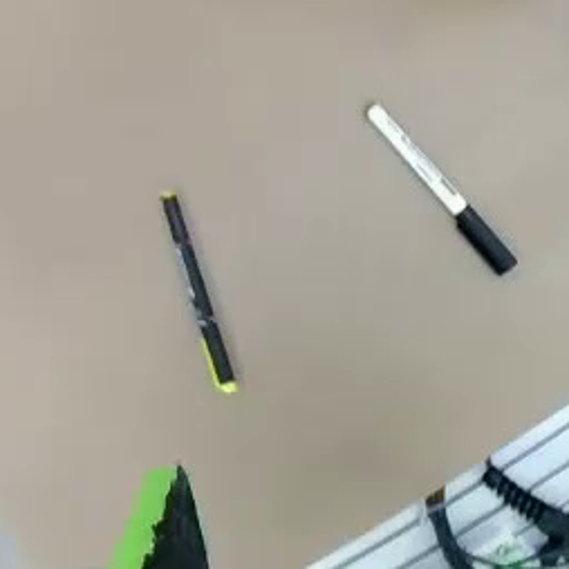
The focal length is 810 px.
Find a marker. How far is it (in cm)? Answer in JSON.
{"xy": [480, 236], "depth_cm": 50.7}
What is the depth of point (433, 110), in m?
0.516
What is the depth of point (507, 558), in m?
0.653
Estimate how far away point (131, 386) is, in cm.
51.0
